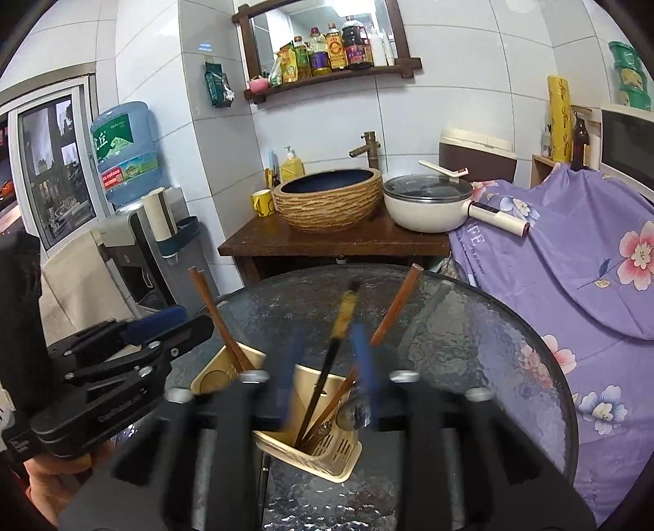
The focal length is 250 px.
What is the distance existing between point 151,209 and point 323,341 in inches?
27.57

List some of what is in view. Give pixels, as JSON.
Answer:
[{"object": "caddy", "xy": [315, 449]}, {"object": "black chopstick", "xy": [337, 331]}]

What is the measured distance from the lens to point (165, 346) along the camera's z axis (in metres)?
0.12

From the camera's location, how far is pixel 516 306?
19.20 inches

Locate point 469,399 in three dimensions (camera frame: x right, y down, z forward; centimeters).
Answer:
(4.7, 4.5, 6.5)

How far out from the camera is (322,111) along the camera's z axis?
94.9 cm

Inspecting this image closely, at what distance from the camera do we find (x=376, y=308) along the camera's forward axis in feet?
1.57

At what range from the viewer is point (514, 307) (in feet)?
1.61

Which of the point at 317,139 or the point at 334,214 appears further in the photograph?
the point at 317,139

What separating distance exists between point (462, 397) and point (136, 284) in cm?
120.1

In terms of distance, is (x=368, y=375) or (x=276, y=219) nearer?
(x=368, y=375)

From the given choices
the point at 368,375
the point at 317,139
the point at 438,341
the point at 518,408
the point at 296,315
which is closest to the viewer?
the point at 368,375

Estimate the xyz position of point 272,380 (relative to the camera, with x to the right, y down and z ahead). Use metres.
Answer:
(-0.019, 0.040, 0.079)

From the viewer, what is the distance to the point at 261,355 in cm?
22.6

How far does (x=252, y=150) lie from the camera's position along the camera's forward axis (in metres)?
1.06

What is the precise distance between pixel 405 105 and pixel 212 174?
2.666 ft

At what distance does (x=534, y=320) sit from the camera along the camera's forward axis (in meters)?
0.43

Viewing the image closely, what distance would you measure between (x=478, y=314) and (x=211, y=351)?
20.42 inches
